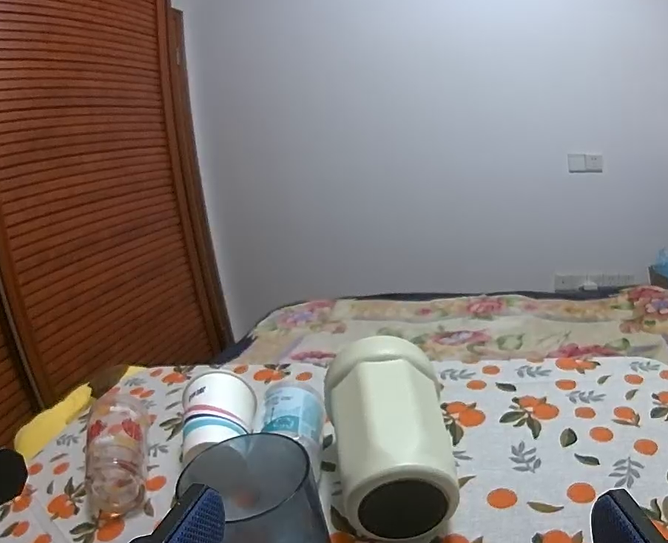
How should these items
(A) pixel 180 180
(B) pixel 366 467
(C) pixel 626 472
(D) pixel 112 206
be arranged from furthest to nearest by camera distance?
(A) pixel 180 180 > (D) pixel 112 206 > (C) pixel 626 472 > (B) pixel 366 467

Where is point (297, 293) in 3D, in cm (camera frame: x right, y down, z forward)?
(-20.4, 11.9, 256.2)

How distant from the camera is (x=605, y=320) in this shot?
1.157 meters

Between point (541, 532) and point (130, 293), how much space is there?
1.164 metres

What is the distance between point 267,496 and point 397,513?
97mm

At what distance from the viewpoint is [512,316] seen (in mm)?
1283

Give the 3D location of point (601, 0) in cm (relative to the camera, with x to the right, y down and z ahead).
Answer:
(122.0, -145.5, 170.7)

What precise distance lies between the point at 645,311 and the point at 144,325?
1.450m

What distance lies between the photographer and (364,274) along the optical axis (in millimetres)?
2424

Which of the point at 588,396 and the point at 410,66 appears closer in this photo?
the point at 588,396

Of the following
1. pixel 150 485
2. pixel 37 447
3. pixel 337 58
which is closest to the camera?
pixel 150 485

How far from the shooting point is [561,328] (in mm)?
1155

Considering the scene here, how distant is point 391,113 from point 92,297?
5.444ft

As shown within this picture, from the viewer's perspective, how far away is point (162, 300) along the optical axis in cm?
129.4

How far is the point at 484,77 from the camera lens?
1999mm

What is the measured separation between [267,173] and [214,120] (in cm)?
46.2

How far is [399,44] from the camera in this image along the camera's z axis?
2069mm

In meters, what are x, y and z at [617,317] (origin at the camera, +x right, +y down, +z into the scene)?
(0.830, 0.109, 1.154)

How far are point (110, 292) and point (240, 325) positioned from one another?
166.3 cm

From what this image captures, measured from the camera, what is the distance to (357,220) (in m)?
2.360

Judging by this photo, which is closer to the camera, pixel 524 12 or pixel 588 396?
pixel 588 396

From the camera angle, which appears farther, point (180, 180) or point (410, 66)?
point (410, 66)

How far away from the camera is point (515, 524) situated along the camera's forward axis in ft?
0.787
